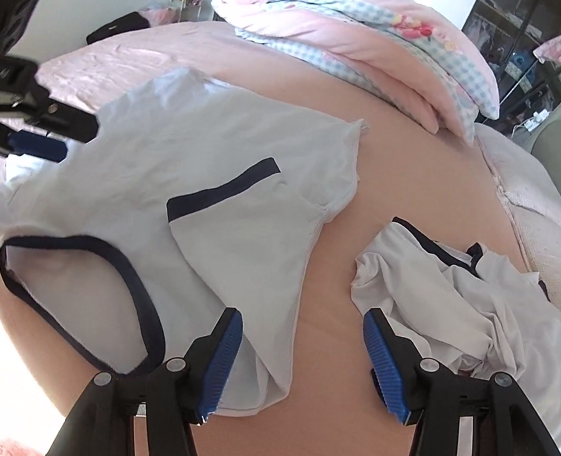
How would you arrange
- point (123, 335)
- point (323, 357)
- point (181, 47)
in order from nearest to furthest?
1. point (123, 335)
2. point (323, 357)
3. point (181, 47)

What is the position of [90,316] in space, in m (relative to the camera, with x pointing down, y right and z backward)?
(0.060, -0.139, -0.147)

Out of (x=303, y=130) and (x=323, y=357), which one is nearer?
(x=323, y=357)

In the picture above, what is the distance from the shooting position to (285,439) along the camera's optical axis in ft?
0.42

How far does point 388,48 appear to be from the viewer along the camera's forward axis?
1.722ft

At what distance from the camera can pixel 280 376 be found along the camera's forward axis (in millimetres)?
145

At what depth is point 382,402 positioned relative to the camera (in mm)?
154

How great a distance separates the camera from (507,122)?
135.6 centimetres

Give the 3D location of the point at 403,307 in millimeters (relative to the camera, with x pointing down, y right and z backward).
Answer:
(61, 95, -183)

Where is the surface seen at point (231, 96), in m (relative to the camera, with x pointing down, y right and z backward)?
(-0.213, -0.083, -0.389)

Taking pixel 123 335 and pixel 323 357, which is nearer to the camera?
pixel 123 335

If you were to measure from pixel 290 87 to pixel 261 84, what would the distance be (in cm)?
6.6

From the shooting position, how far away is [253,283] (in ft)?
0.58

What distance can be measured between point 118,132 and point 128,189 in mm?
111

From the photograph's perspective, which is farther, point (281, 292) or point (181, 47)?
point (181, 47)

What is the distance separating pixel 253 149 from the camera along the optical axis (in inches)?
11.94

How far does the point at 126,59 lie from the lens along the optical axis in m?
0.53

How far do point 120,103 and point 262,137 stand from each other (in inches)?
8.52

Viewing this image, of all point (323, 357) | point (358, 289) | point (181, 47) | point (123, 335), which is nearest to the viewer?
point (123, 335)

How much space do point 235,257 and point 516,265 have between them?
45.8 cm

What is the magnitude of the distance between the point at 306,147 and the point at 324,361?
258 millimetres

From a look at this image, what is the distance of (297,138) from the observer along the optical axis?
343mm

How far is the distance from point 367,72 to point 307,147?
48.7cm
